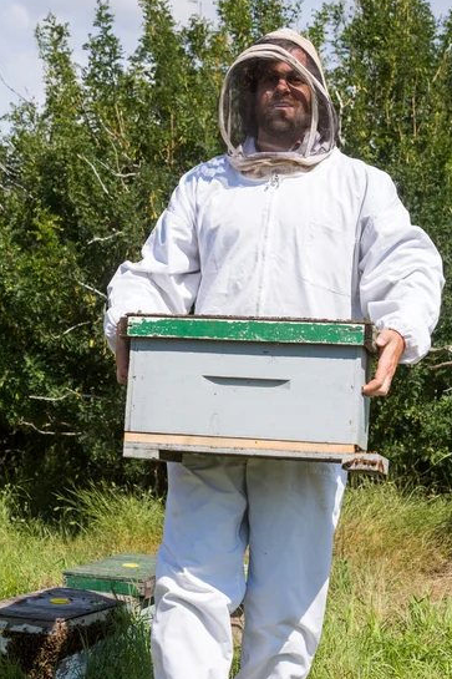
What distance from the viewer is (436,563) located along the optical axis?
551 centimetres

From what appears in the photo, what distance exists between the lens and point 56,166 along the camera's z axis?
6793 millimetres

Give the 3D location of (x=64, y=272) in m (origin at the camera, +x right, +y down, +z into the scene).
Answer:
(-1.00, -0.42, 6.53)

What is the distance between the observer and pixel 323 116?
2.99 meters

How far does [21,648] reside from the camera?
349 cm

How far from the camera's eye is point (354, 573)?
16.9 ft

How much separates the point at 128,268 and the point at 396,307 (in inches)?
30.7

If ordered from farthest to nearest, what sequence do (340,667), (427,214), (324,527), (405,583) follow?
(427,214)
(405,583)
(340,667)
(324,527)

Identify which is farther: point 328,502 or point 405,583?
point 405,583

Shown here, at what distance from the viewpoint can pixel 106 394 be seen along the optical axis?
263 inches

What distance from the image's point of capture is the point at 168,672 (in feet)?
8.40

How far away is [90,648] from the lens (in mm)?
3585

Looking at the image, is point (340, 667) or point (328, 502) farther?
point (340, 667)

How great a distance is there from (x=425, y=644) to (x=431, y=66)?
449cm

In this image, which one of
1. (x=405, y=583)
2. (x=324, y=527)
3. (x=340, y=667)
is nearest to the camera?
(x=324, y=527)

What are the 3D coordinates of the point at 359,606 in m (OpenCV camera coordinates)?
(0.55, 1.09, 4.34)

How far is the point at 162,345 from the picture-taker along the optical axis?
2558 mm

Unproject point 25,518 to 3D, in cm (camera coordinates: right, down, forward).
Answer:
(-132, 118, 696)

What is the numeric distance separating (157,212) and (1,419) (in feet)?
6.99

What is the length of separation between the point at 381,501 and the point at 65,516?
2.24 m

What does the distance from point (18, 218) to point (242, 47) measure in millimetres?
1875

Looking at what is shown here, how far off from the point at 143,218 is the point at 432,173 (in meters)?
1.79

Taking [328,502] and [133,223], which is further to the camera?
[133,223]
